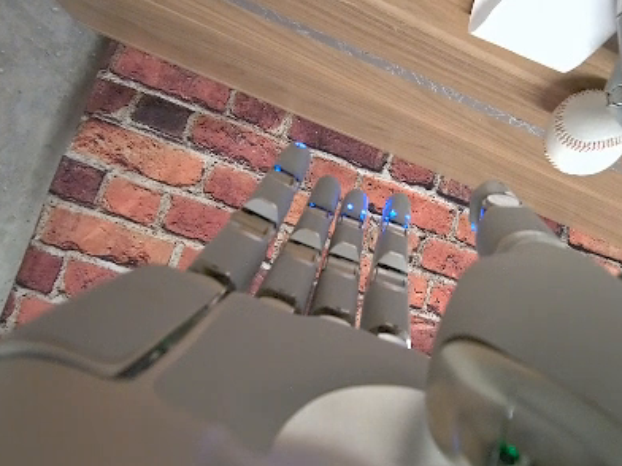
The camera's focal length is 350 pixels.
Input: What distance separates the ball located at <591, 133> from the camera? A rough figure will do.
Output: Maybe 268 mm.
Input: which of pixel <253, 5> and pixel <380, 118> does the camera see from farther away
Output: Pixel <380, 118> lies farther out.
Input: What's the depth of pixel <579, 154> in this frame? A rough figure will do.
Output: 280 mm.
